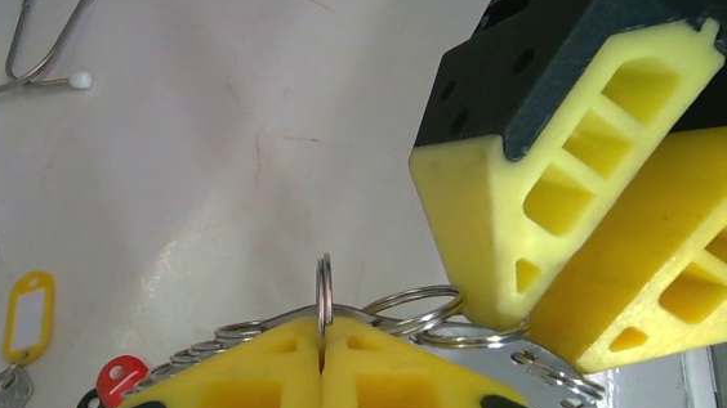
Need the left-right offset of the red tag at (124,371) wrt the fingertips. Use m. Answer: 0.089 m to the left
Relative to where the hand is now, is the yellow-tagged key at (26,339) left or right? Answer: left
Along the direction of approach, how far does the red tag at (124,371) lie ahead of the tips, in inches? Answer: 3.7 in
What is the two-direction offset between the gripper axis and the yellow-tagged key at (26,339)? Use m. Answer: 0.142 m to the left, 0.113 m down
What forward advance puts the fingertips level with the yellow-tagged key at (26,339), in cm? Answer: 11.1 cm
